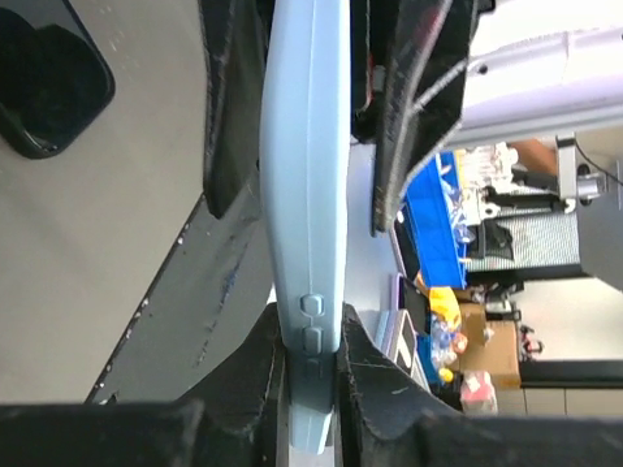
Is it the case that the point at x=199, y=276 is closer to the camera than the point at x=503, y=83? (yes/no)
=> Yes.
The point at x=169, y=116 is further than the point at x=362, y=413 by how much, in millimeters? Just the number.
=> 277
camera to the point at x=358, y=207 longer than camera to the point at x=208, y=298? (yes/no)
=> Yes.
